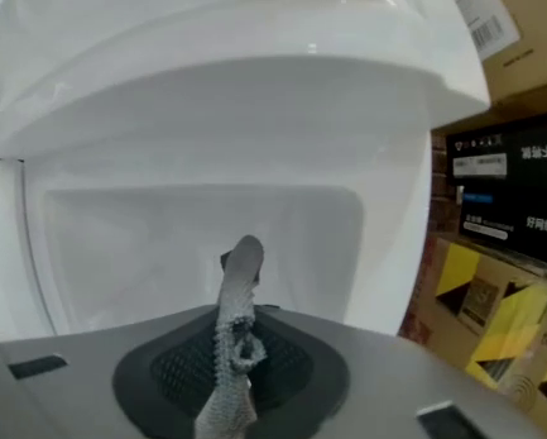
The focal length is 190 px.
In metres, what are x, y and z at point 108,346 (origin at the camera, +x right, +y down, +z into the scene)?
(-0.056, 0.047, 0.045)

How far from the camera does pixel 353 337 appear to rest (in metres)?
0.071

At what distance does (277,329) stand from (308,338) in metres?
0.014

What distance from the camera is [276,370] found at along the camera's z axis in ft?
0.249

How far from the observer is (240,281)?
0.105 meters

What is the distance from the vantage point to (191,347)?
0.064 m

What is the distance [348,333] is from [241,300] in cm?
5.3

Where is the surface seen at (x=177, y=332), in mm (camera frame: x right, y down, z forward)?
(-37, 47, 65)

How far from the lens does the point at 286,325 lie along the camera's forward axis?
8.0 centimetres

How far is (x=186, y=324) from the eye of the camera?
7.1 cm

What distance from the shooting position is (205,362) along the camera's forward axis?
73mm

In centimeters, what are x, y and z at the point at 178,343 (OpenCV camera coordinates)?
(-3.3, 4.7, 5.8)

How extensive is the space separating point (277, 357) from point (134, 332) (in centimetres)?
6.1

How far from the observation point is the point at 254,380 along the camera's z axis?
3.32 inches

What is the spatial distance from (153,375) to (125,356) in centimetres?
1.2

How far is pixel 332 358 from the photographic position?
0.059 metres

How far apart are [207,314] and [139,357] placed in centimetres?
4.0

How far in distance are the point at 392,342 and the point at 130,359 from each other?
0.310 ft
